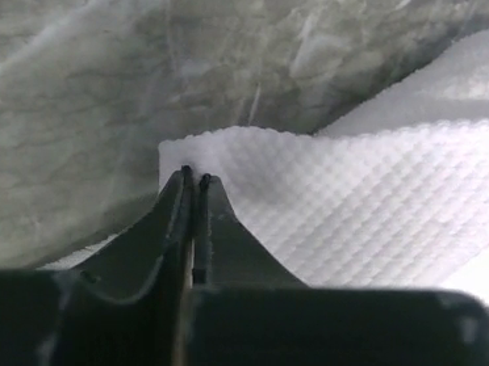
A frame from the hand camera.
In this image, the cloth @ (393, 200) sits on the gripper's right.
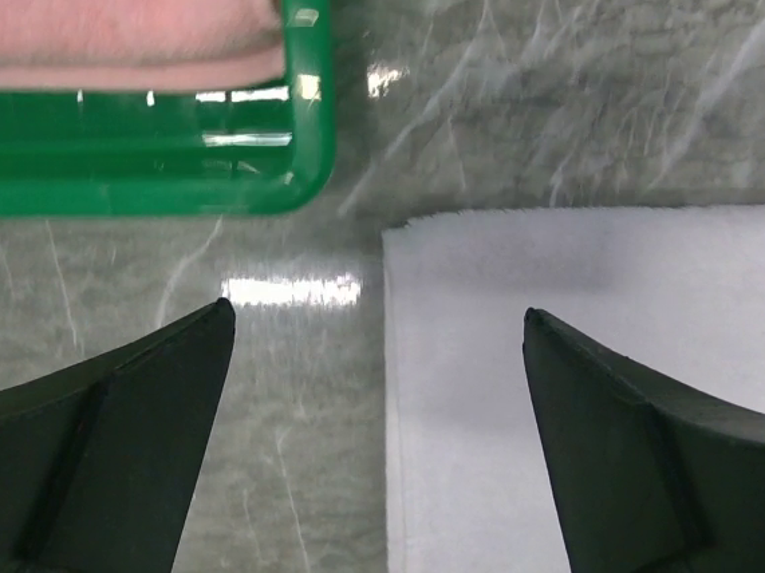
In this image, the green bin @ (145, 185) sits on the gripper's left.
